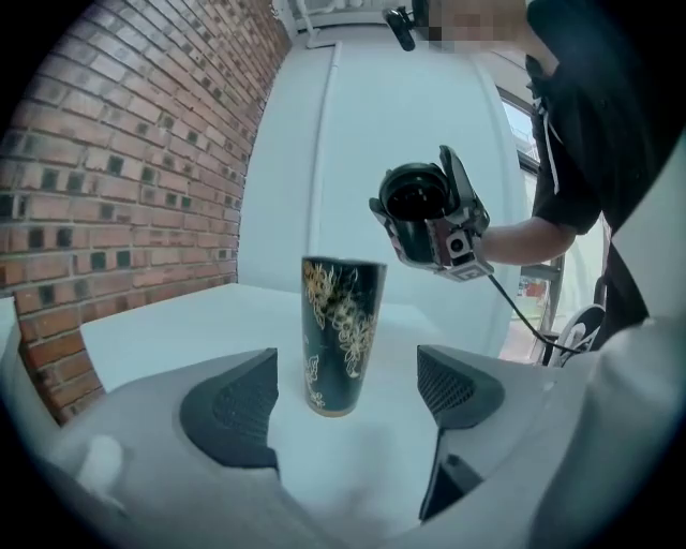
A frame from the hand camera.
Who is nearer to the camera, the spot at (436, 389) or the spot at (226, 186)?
Pretty sure it's the spot at (436, 389).
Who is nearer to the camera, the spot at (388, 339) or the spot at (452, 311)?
Pretty sure it's the spot at (388, 339).
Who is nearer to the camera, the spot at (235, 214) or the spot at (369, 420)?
Pretty sure it's the spot at (369, 420).
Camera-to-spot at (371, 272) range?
The depth is 0.120 m.
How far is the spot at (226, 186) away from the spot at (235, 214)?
I'd say 0.142 m.
